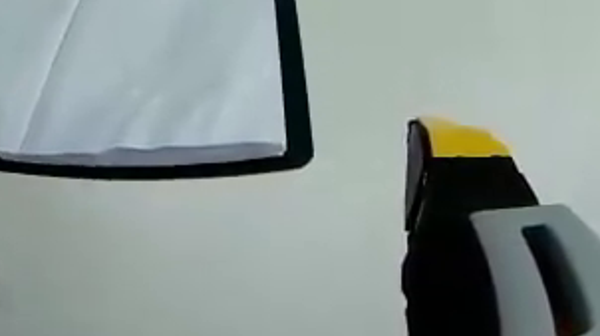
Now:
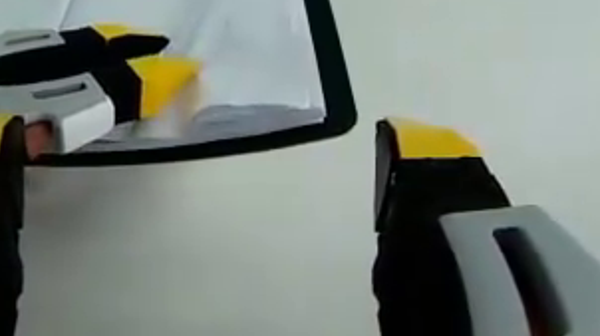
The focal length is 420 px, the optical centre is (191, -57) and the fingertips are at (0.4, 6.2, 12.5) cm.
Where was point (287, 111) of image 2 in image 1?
[252, 144]
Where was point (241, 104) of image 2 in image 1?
[212, 134]
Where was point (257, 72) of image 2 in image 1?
[229, 106]
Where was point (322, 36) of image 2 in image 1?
[291, 76]
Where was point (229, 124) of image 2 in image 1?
[200, 151]
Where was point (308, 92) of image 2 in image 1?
[273, 127]
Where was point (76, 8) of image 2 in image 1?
[74, 33]
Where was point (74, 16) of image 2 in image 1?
[71, 40]
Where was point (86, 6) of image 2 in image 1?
[83, 32]
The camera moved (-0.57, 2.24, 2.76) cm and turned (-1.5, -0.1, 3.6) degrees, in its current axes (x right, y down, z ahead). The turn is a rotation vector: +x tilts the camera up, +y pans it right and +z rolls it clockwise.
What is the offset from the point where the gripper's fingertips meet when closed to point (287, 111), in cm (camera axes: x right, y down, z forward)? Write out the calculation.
Match in image 1: (252, 144)
Lens distortion: large, but it mostly cancels out here
Corrected for the turn = (252, 144) rotated by (1.5, 0.1, -3.6) degrees = (264, 127)
Disparity in x = 264 - 287 = -23 px
Pixels from centre = 264 - 191 = 73 px
Depth = (focal length * move right - pixels from centre * move ahead) / disparity = (420 * (-0.57) - 73 * 2.76) / (-23) = (-239.4 - 201.48) / (-23) = -440.88 / (-23) = 19.2 cm
Right of the camera ~ 4.7 cm
Down from the camera ~ 8.3 cm
From the fingertips = (right, down, depth) - fingertips = (4.7, 8.3, 19.2) - (0.4, 6.2, 12.5) = (4.3, 2.1, 6.7) cm
Would the fingertips close on that exact spot? no
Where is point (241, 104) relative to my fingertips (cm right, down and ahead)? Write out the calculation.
Match in image 1: (212, 134)
Lens distortion: large, but it mostly cancels out here
Corrected for the turn = (212, 134) rotated by (1.5, 0.1, -3.6) degrees = (224, 119)
Disparity in x = 224 - 241 = -17 px
Pixels from centre = 224 - 191 = 33 px
Depth = (focal length * move right - pixels from centre * move ahead) / disparity = (420 * (-0.57) - 33 * 2.76) / (-17) = (-239.4 - 91.08) / (-17) = -330.48 / (-17) = 19.4 cm
Right of the camera ~ 2.4 cm
Down from the camera ~ 7.9 cm
From the fingertips = (right, down, depth) - fingertips = (2.4, 7.9, 19.4) - (0.4, 6.2, 12.5) = (2.0, 1.7, 6.9) cm
Would the fingertips close on that exact spot? no
